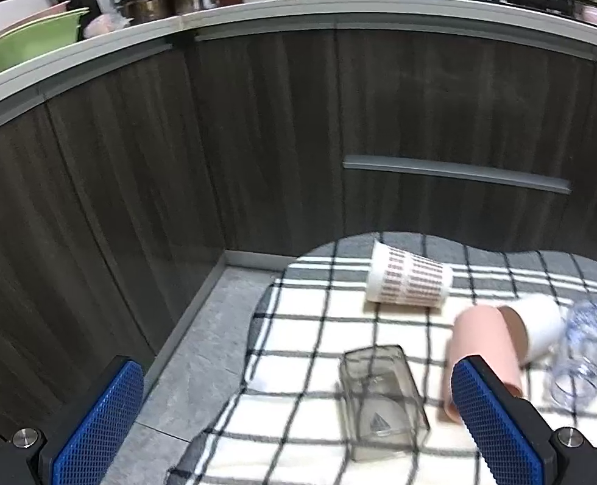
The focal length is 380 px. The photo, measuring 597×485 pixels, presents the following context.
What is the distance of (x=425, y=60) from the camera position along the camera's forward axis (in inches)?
27.96

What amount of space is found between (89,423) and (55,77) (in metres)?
0.638

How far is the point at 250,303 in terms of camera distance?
3.749ft

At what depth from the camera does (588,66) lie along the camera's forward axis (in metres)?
0.576

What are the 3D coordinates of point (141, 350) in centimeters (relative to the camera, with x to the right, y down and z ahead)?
(-37.6, 25.7, 81.7)

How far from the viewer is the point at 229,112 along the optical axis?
0.919 m

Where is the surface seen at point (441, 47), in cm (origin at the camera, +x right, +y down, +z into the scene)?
(30.5, -41.8, 68.0)

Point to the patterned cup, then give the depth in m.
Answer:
[409,276], 0.402 m

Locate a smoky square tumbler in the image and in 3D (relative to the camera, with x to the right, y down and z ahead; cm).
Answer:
[381,403], at (7.7, 14.9, 32.0)

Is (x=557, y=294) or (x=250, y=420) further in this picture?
(x=557, y=294)

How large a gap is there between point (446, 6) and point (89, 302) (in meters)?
0.924

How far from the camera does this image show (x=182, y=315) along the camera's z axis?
0.995m

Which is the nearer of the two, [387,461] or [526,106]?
[387,461]

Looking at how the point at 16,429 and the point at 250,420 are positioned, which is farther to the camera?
the point at 16,429

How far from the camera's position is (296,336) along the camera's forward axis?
0.415 m

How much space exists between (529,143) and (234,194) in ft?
2.648

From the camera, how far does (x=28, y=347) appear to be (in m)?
0.492

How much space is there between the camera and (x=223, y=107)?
91.3 centimetres

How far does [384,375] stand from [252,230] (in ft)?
2.865

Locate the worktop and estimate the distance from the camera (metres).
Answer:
(363,7), 0.660 metres
